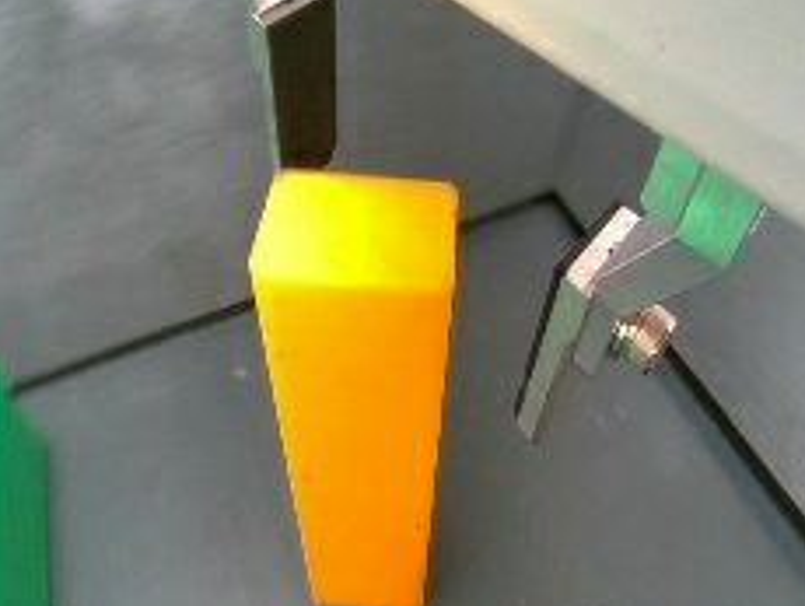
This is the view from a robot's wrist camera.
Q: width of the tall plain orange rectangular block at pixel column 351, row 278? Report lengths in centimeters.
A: My estimate is 4.7 centimeters.
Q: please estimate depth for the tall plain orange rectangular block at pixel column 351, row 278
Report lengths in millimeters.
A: It's roughly 130 millimeters from the lens.
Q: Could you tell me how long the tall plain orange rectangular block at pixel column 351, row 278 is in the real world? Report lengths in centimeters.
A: It's about 14.8 centimeters long.
